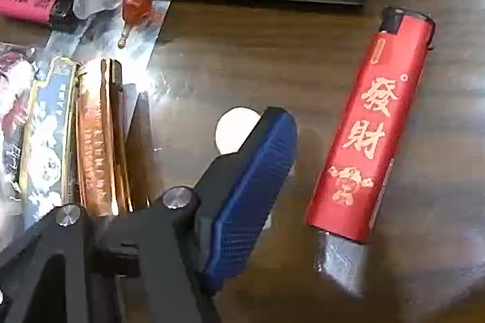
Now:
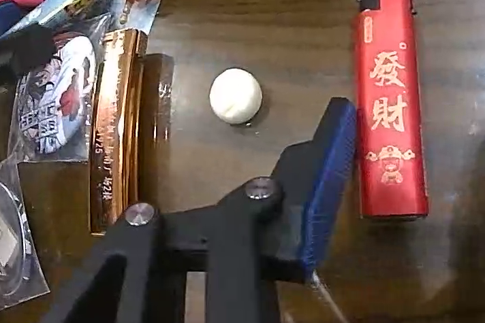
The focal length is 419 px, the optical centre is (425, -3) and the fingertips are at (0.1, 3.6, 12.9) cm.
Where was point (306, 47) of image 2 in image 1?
[313, 85]
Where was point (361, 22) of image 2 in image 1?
[371, 50]
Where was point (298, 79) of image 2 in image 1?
[305, 118]
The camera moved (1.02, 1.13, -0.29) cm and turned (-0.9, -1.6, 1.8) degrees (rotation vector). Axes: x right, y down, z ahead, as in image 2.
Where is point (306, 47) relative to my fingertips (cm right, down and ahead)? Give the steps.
Match in image 1: (313, 85)
Lens distortion: small
Without the rotation = (313, 85) rotated by (0.9, 1.6, -1.8) degrees = (328, 81)
Parallax in y = 81 - 47 = 34 px
Pixels from centre = 81 - (-3) = 84 px
Depth = (focal length * move down - pixels from centre * move ahead) / parallax = (419 * 1.13 - 84 * (-0.29)) / 34 = (473.47 - (-24.36)) / 34 = 497.83 / 34 = 14.6 cm
Right of the camera ≈ -4.3 cm
Down from the camera ≈ 1.8 cm
Offset = (right, down, depth) - fingertips = (-4.3, 1.8, 14.6) - (0.1, 3.6, 12.9) = (-4.4, -1.8, 1.7) cm
Between the fingers? no
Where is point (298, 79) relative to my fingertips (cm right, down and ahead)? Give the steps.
Match in image 1: (305, 118)
Lens distortion: too large to triangulate
Estimated depth ≈ 14.0 cm
Right of the camera ≈ -4.4 cm
Down from the camera ≈ 2.9 cm
Offset = (right, down, depth) - fingertips = (-4.4, 2.9, 14.0) - (0.1, 3.6, 12.9) = (-4.5, -0.7, 1.1) cm
Between the fingers? maybe
